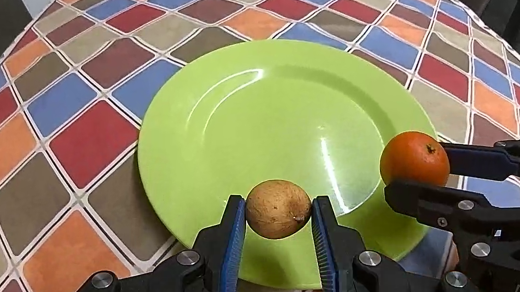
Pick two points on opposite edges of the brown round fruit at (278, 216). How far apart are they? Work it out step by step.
True span ~ 2.5 cm
Opposite edges: (278, 179), (278, 239)
Span in pixels = 239 - 179 = 60 px
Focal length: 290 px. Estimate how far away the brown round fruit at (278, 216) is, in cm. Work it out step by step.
Distance = focal length * true span / span in pixels = 290 * 2.5 / 60 = 12.1 cm
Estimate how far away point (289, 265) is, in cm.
13.8
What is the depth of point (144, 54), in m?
0.280
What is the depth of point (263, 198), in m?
0.112
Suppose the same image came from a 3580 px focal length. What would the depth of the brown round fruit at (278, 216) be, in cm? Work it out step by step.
Distance = focal length * true span / span in pixels = 3580 * 2.5 / 60 = 149.2 cm
